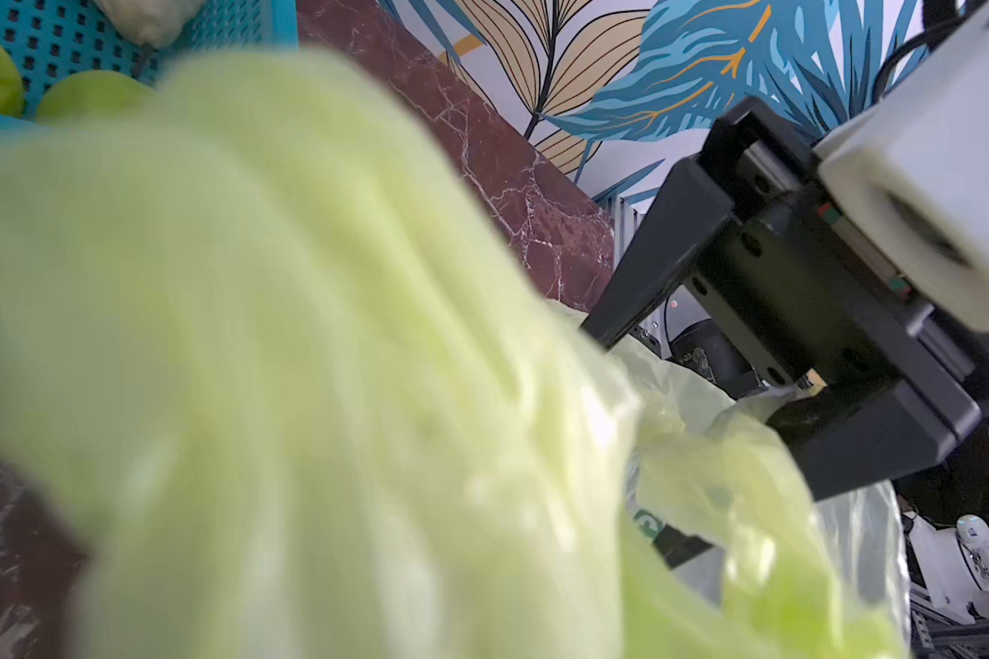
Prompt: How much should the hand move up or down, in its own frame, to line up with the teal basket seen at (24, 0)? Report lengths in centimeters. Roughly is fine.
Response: Up: 10 cm.

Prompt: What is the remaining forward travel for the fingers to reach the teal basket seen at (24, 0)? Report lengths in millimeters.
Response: 274 mm.

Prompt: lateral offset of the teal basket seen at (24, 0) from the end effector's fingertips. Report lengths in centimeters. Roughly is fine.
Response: Left: 32 cm.

